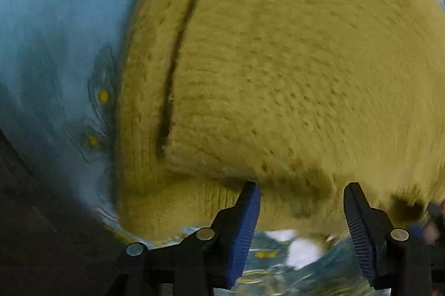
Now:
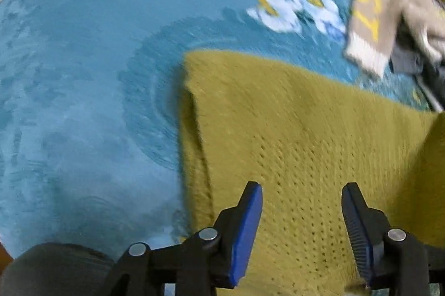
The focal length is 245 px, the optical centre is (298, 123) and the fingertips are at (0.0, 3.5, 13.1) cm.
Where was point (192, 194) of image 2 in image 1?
[138, 23]
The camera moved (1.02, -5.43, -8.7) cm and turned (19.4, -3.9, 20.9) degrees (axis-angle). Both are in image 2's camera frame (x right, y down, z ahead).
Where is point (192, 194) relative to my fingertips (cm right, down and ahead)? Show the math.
In image 1: (138, 23)
Lens distortion: too large to triangulate
Estimated depth ~ 20.8 cm
Right of the camera ~ -9.9 cm
Down from the camera ~ 6.7 cm
From the fingertips = (right, down, depth) - fingertips = (-9.9, 6.7, 20.8) - (0.0, 3.5, 13.1) = (-9.9, 3.2, 7.7) cm
Would the fingertips close on that exact spot? no
